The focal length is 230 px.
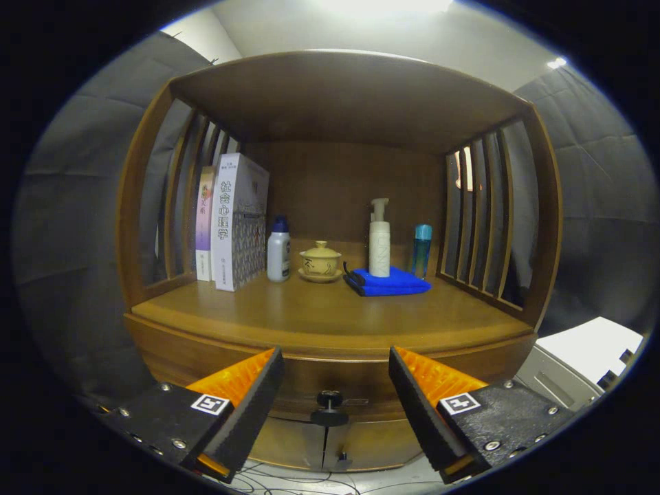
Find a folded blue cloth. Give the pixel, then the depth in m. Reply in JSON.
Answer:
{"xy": [389, 282], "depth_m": 0.376}

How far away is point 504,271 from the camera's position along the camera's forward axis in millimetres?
279

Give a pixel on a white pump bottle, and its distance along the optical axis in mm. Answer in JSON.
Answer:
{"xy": [379, 240], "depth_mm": 441}

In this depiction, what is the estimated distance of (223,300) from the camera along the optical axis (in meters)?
0.296

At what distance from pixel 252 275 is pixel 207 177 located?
23.2 cm

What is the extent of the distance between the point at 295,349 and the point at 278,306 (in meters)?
0.107

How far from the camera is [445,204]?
0.501 m

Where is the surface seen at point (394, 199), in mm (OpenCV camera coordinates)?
(154, -135, 518)

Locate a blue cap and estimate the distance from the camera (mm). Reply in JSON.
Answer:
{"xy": [281, 225], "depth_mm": 399}

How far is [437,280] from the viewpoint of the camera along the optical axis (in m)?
0.468

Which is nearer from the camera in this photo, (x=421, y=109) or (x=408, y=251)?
(x=421, y=109)

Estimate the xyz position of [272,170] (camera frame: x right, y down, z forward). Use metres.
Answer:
(-0.142, -0.218, 0.515)

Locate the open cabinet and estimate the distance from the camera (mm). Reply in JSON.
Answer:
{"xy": [335, 90], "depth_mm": 265}

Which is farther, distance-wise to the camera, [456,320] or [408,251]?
[408,251]

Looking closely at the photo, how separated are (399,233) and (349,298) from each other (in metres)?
0.263

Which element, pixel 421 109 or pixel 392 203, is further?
pixel 392 203

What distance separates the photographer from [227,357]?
0.188 meters

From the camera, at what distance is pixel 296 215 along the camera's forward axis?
523 millimetres

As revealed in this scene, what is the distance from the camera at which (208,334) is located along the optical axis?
7.76 inches

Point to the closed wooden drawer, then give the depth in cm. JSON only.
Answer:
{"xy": [335, 382], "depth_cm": 18.6}

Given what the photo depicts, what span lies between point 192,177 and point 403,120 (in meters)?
0.403

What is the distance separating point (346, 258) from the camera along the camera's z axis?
52.8 cm

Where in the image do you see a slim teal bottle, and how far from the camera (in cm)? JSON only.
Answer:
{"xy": [421, 249], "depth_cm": 43.4}
